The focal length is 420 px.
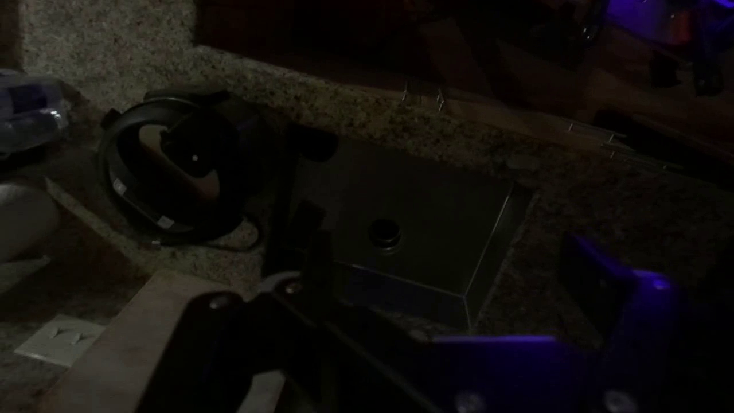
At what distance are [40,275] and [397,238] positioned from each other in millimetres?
898

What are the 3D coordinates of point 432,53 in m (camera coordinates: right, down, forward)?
(0.213, -0.529, 1.442)

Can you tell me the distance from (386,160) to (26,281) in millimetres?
923

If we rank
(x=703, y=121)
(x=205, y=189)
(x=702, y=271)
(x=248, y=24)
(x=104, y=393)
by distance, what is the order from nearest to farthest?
1. (x=205, y=189)
2. (x=104, y=393)
3. (x=702, y=271)
4. (x=248, y=24)
5. (x=703, y=121)

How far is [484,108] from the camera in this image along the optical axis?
0.953m

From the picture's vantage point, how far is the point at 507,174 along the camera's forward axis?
2.712 feet

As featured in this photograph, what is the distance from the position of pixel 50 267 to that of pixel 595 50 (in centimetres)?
171.6

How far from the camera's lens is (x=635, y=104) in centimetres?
141.5

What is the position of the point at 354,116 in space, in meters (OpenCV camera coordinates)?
(-0.031, -0.177, 0.823)

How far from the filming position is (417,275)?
111.4cm

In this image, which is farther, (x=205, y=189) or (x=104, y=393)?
(x=104, y=393)

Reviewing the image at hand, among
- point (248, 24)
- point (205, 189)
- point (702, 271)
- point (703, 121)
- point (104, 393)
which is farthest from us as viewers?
point (703, 121)

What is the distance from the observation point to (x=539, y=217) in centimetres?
85.5

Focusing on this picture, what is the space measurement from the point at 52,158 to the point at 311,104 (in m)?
0.634

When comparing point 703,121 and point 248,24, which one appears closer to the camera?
point 248,24

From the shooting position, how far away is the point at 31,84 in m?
0.829

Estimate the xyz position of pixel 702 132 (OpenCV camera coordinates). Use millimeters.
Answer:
(1112, -251, 1407)

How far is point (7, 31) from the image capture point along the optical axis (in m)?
0.855

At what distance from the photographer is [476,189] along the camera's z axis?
3.259 feet

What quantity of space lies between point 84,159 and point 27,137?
11.8 centimetres

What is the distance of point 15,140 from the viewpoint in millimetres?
824

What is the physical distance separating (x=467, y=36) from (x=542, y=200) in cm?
79.8
